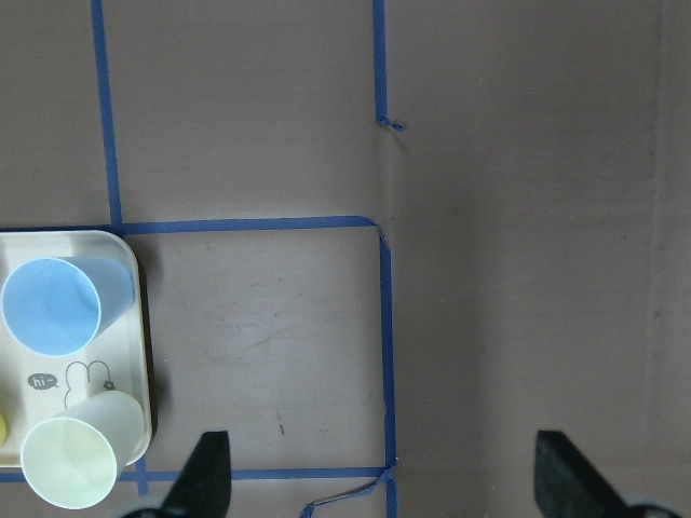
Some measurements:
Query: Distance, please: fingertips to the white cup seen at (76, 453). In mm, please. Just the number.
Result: 406
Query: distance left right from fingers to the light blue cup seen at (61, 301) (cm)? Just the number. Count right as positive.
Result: -26.5
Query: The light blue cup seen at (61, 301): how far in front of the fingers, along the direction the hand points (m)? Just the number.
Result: 0.274
